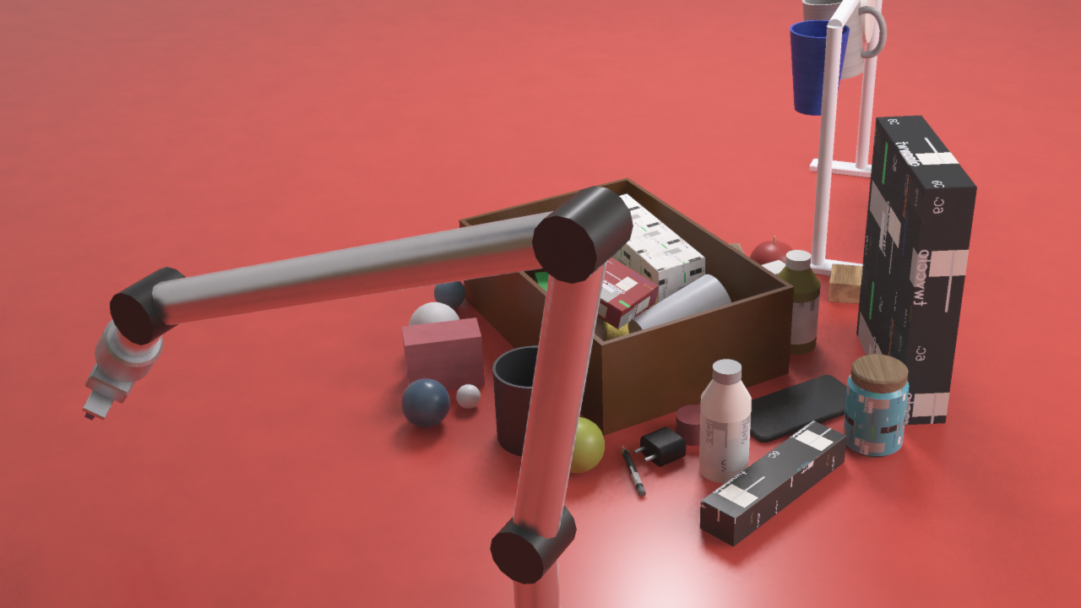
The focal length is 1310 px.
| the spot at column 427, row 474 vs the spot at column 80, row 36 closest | The spot at column 427, row 474 |
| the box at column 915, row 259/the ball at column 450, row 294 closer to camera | The box |
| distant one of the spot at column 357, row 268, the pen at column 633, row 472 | The pen at column 633, row 472 |
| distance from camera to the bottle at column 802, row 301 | 1.59 metres |
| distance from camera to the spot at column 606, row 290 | 1.55 metres |
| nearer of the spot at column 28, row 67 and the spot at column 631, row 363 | The spot at column 631, row 363 |
